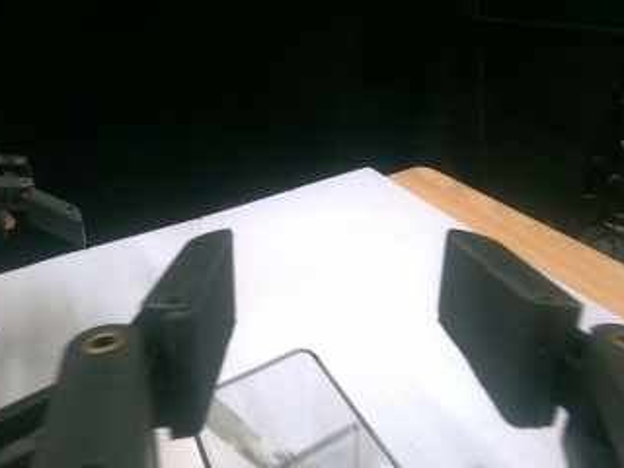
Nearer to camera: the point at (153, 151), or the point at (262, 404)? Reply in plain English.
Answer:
The point at (262, 404) is in front.
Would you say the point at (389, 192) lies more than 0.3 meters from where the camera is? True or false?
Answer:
True.
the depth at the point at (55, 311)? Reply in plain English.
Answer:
0.371 meters, roughly.
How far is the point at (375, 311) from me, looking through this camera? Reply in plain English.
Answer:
0.365 meters, roughly.
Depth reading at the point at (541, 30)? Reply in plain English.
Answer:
It's about 1.108 meters away.
